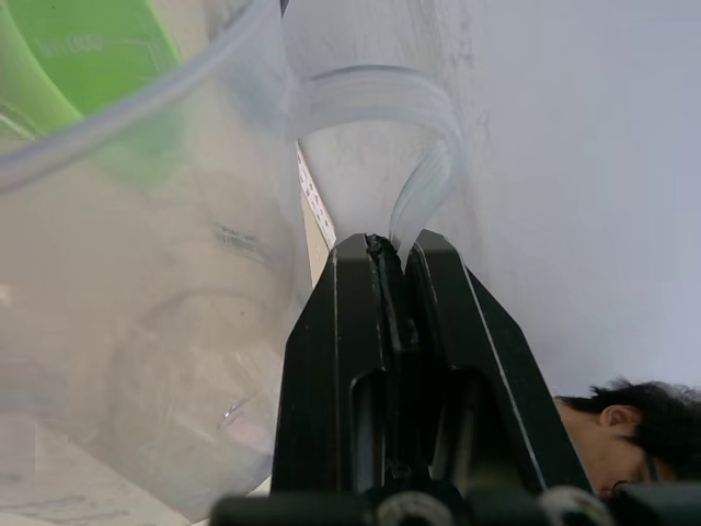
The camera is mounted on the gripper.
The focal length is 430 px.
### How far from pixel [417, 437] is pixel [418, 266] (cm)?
~2.6 cm

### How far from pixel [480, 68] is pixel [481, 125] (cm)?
~8.2 cm

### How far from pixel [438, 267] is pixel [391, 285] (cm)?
~0.8 cm

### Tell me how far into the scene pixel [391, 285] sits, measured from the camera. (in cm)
~7.1 cm

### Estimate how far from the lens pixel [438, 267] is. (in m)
~0.069 m

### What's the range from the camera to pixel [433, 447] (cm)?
~6.4 cm

